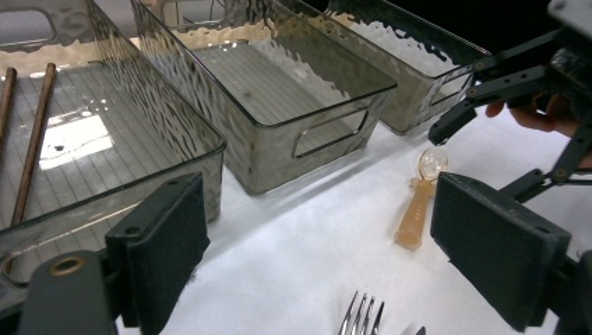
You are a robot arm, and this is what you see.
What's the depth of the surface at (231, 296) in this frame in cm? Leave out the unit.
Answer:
19.6
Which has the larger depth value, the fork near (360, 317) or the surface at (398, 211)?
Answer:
surface at (398, 211)
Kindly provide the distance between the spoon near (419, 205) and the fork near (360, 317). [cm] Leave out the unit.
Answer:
11.7
